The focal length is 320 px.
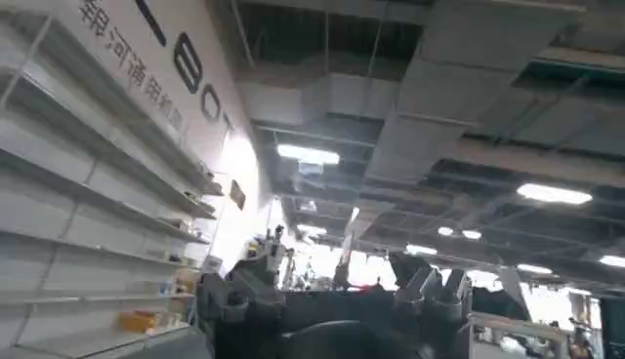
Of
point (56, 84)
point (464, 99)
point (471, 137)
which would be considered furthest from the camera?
point (471, 137)

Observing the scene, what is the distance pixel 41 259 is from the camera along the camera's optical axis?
6.024 feet

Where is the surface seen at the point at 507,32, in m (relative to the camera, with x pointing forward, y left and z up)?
(2.654, -1.582, 1.270)

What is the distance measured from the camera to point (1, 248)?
1606 mm

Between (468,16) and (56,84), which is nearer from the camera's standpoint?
(56,84)

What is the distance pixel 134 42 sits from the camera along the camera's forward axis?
2305 mm

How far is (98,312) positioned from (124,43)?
194.5 cm

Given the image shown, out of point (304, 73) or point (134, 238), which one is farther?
point (304, 73)

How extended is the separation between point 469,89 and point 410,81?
610 mm

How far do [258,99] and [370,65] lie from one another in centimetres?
170.8

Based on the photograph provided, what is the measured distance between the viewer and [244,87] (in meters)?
4.586

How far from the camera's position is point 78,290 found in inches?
84.25

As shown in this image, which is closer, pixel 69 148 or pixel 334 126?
pixel 69 148

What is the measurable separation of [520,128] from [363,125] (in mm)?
2312

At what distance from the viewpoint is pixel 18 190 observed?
1633mm

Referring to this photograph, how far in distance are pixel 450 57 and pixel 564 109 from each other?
1974 millimetres

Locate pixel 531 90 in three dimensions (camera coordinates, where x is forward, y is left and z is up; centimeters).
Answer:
(377.3, -253.6, 112.6)

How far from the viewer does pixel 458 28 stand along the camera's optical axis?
8.993 ft

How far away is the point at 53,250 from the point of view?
191.0 centimetres

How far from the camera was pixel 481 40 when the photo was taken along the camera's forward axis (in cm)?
279.4

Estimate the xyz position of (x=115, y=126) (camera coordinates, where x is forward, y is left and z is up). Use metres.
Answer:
(2.231, 1.398, 0.414)

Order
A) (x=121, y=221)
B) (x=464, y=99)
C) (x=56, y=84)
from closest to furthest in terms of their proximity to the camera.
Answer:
(x=56, y=84), (x=121, y=221), (x=464, y=99)

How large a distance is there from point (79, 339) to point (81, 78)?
1742mm
